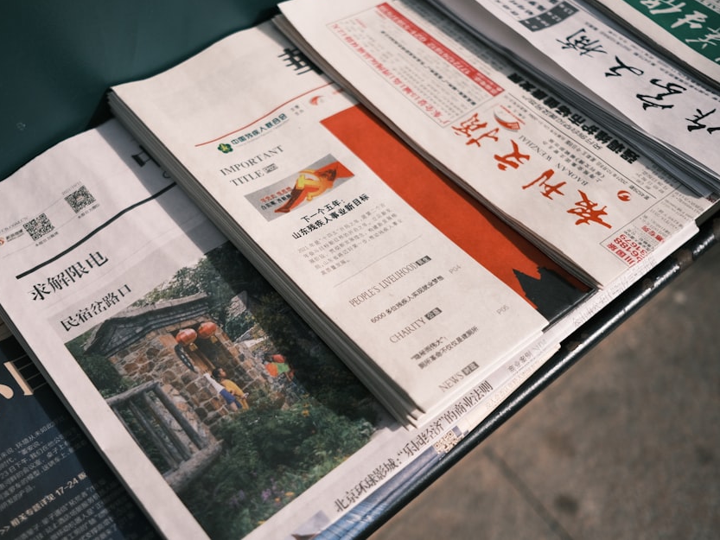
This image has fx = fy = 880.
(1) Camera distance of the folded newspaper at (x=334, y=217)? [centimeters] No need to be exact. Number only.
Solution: 69
